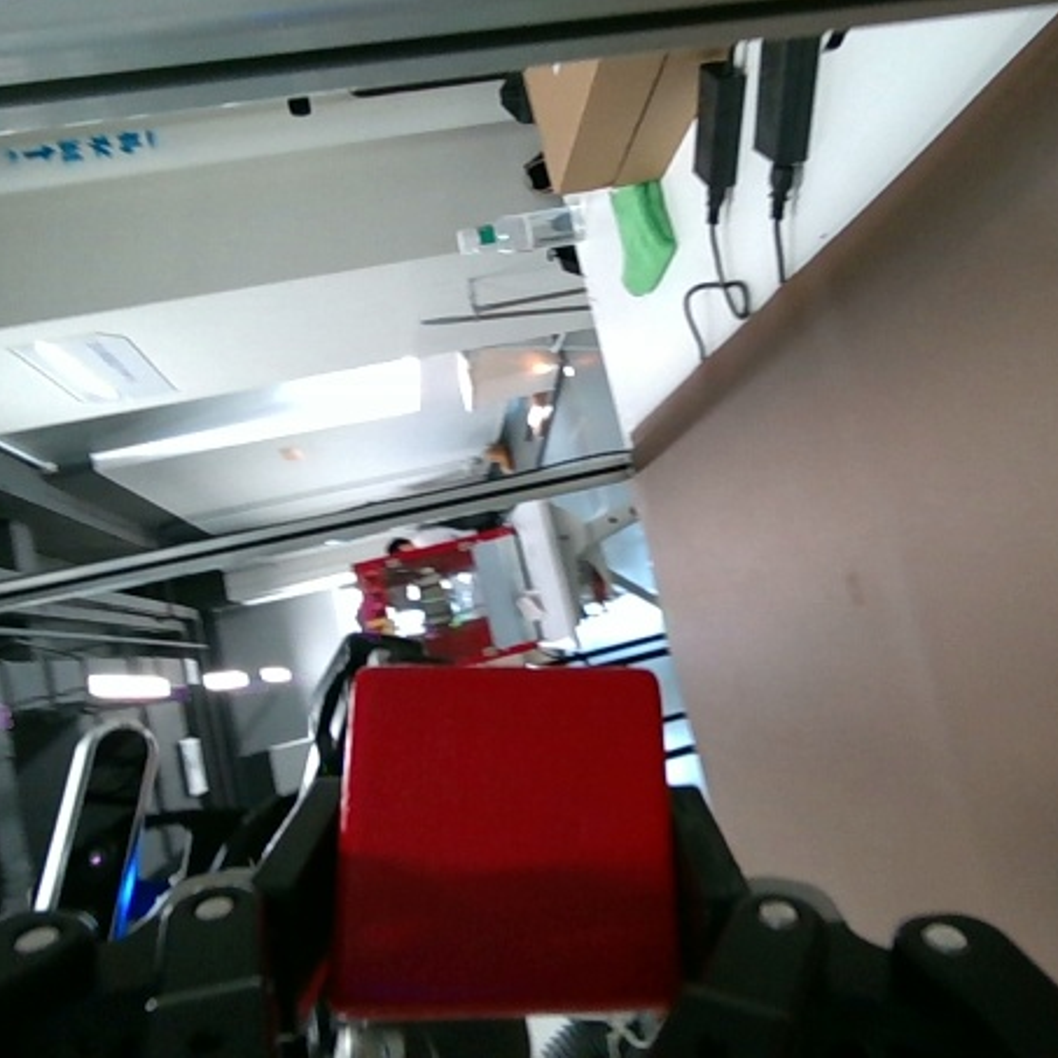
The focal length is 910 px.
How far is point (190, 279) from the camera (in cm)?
262.1
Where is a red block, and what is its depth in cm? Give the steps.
Pixel: (505, 869)
Edges: (503, 669), (503, 1014)
Span in the image = 1014 - 669 = 345 px
Real span ≈ 5.1 cm
Distance = focal length × real span / span in the image = 910 × 5.1 / 345 = 13.5 cm
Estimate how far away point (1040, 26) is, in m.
0.477
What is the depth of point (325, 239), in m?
2.694
